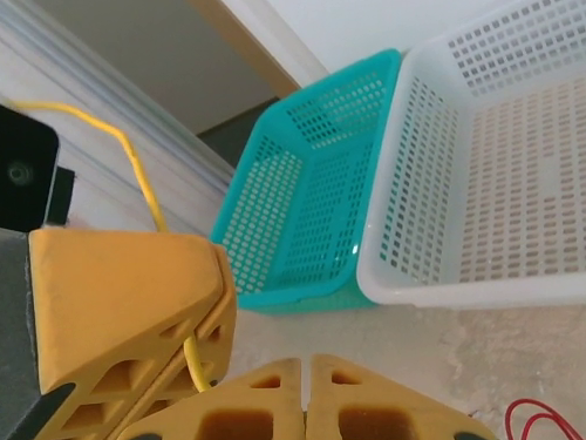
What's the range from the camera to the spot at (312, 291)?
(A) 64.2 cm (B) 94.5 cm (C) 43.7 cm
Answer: (C) 43.7 cm
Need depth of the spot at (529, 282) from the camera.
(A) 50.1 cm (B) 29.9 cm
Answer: (B) 29.9 cm
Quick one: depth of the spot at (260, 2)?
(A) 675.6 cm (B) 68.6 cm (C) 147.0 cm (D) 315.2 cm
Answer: (B) 68.6 cm
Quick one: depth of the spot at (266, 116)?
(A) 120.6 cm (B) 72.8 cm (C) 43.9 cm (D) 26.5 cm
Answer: (B) 72.8 cm
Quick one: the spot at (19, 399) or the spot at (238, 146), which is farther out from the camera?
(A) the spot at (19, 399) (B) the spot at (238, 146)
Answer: (B) the spot at (238, 146)
